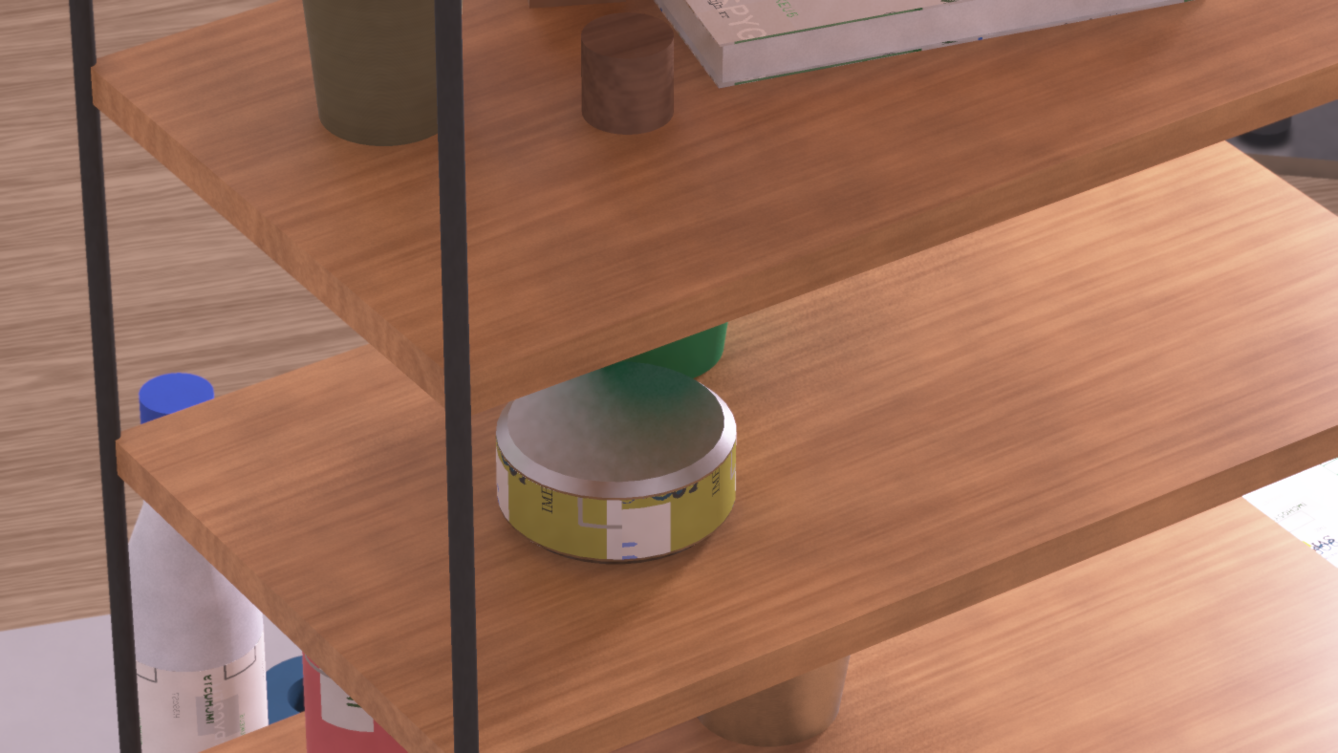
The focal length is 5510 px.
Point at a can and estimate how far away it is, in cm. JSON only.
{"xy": [617, 464], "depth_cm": 192.5}
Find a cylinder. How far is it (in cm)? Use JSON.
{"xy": [627, 73], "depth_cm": 186.3}
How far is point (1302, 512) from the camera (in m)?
2.492
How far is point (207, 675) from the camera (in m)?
2.246
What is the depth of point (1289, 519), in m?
2.487
